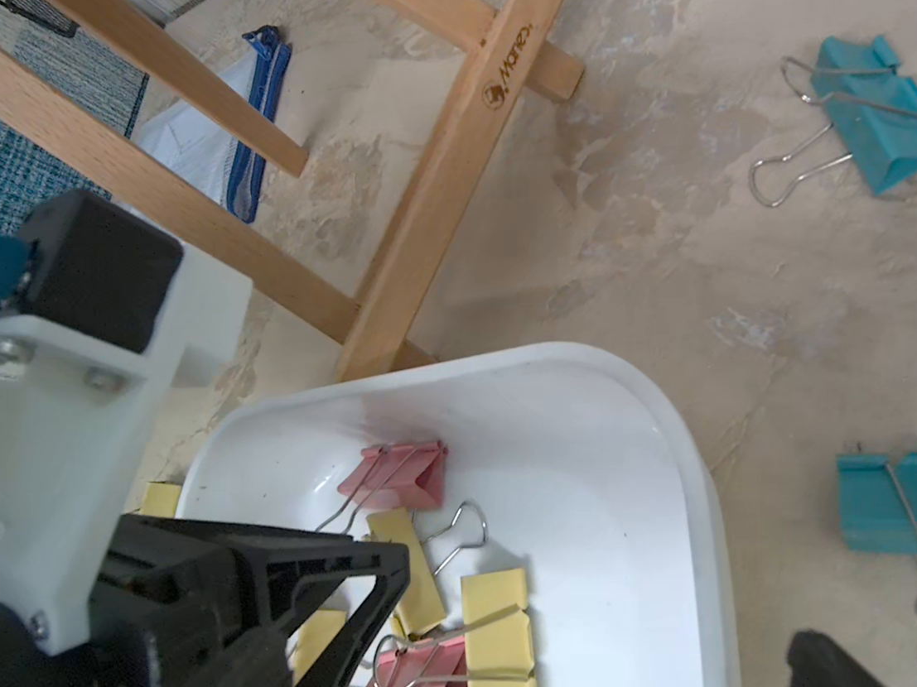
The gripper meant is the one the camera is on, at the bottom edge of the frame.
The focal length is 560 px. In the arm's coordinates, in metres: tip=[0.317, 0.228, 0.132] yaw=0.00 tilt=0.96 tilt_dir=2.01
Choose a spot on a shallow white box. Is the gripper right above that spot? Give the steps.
Shallow white box: pixel (715, 548)
Spot straight below the gripper: (717, 630)
Error right in the image ≈ 0.018 m
Error up in the image ≈ 0.021 m
Image right, in the arm's axes = (cos(yaw), sin(yaw)) = (cos(0.00), sin(0.00)) = (1.000, 0.000)
Image up, in the arm's axes = (-sin(yaw), cos(yaw)) = (0.000, 1.000)
Move = error right × image right + error up × image up = 0.018 × (1.000, 0.000) + 0.021 × (0.000, 1.000) = (0.018, 0.021) m
Target = tip + move = (0.317, 0.228) + (0.018, 0.021) = (0.335, 0.249) m
Distance to move = √(0.018² + 0.021²) = 0.028 m
Lined up (within 0.02 m)? 0.028 ≥ 0.02, so no
